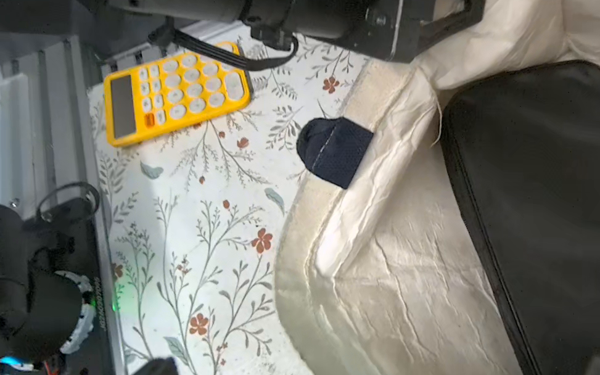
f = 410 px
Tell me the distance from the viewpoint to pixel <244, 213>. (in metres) Approximately 0.399 m.
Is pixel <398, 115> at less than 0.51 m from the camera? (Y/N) Y.
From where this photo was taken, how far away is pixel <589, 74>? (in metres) Approximately 0.340 m.
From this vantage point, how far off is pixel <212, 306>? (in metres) Approximately 0.375 m.
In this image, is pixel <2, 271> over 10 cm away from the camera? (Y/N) Y.
